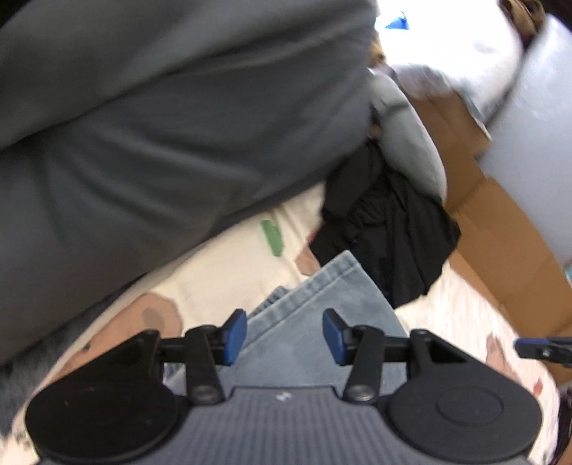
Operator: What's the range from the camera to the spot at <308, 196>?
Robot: I'd estimate 0.383 meters.
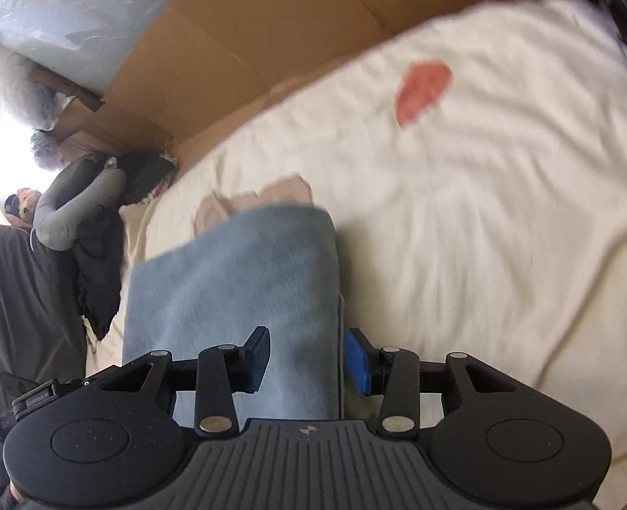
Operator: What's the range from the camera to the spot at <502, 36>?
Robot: I'd estimate 0.182 meters.
